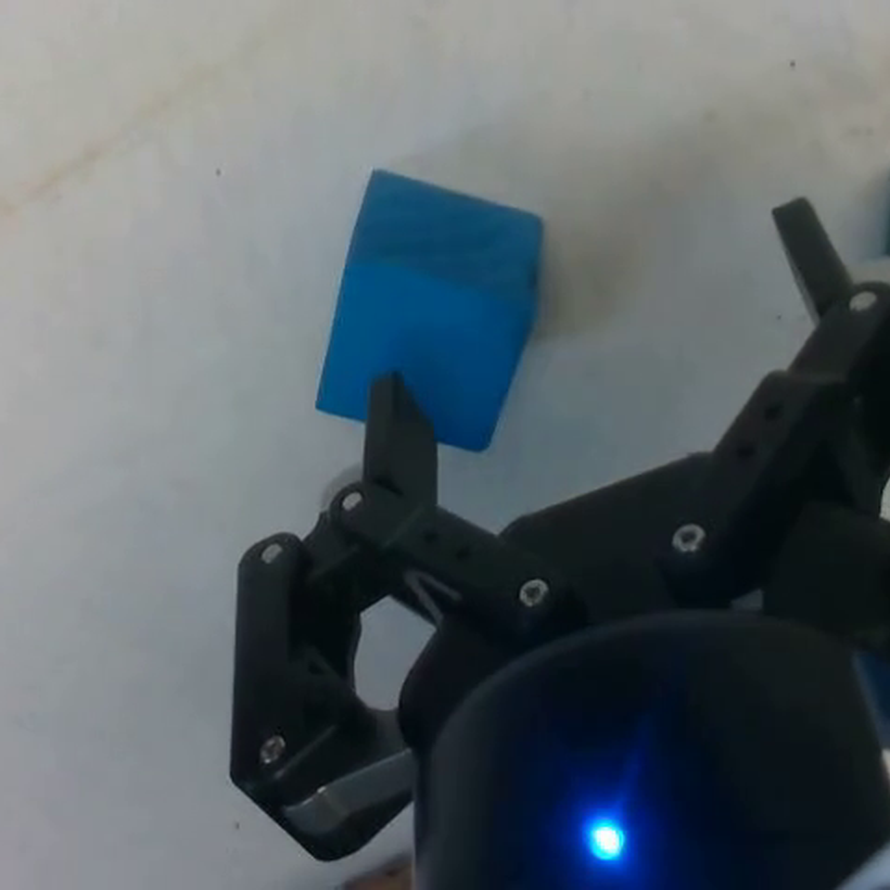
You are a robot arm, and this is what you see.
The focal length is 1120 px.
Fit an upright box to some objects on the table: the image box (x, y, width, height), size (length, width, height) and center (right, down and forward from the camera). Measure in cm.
blue wooden block: [317, 171, 226, 280], [4.8, 4.6, 5.4], [-0.4, -3.9, 30.5] cm

